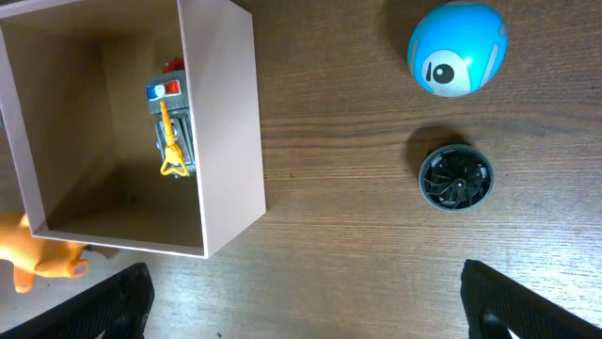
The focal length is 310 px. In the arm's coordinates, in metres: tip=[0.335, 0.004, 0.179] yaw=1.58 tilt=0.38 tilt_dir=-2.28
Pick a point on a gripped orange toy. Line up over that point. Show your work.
Gripped orange toy: pixel (44, 258)
Spot straight below the gripper: (360, 170)
Error right in the image ≈ -0.344 m
Error up in the image ≈ -0.112 m
Image right, in the arm's axes = (cos(yaw), sin(yaw)) = (cos(1.58), sin(1.58)) = (-0.009, 1.000)
Image up, in the arm's axes = (-sin(yaw), cos(yaw)) = (-1.000, -0.009)
Move = error right × image right + error up × image up = -0.344 × (-0.009, 1.000) + (-0.112) × (-1.000, -0.009) = (0.115, -0.343) m
Goal = tip + move = (0.335, 0.004) + (0.115, -0.343) = (0.450, -0.339) m
Length of the move = √(0.115² + (-0.343)²) = 0.362 m
Lined up before moving (within 0.02 m)? 0.362 ≥ 0.02, so no
